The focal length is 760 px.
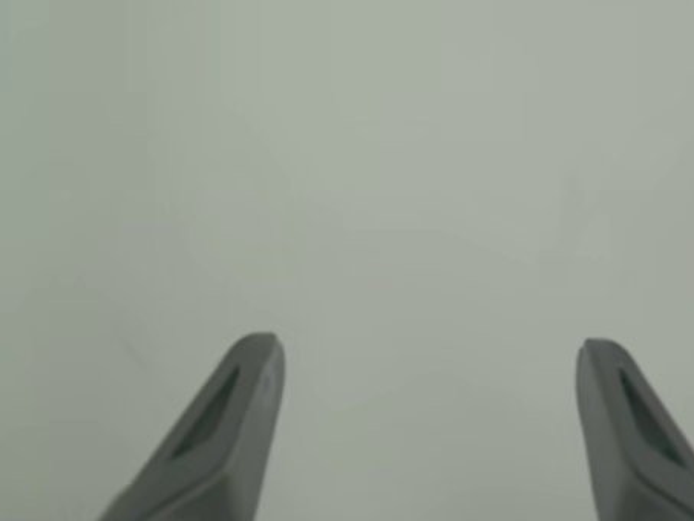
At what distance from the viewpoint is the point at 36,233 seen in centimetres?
55.2

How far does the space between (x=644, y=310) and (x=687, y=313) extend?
0.03m

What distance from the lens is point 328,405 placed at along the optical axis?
0.54 m

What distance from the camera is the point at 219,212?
51.1 centimetres

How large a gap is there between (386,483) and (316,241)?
188mm

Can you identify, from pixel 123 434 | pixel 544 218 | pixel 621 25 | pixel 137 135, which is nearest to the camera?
pixel 621 25

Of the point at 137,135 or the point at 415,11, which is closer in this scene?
the point at 415,11

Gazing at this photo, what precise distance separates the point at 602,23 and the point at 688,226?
0.438 feet

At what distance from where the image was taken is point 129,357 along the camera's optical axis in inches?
22.29

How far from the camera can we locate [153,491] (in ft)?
0.28

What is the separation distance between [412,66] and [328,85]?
0.178ft

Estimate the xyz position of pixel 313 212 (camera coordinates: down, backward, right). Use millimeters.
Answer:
(-31, -495, -22)

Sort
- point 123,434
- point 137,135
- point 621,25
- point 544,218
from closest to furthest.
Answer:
point 621,25 < point 544,218 < point 137,135 < point 123,434

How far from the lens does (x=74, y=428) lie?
0.60 m

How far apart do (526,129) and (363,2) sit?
4.86 inches

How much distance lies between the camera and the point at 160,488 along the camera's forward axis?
86mm

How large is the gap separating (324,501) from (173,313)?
179 millimetres

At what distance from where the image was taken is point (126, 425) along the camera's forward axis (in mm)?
586

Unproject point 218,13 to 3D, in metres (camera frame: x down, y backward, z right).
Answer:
(-0.152, -0.469, -0.079)

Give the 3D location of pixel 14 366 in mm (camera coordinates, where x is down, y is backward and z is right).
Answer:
(81, -594, -249)

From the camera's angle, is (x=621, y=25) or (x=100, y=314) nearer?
(x=621, y=25)

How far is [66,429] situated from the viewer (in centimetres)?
60.2

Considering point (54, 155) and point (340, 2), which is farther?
point (54, 155)
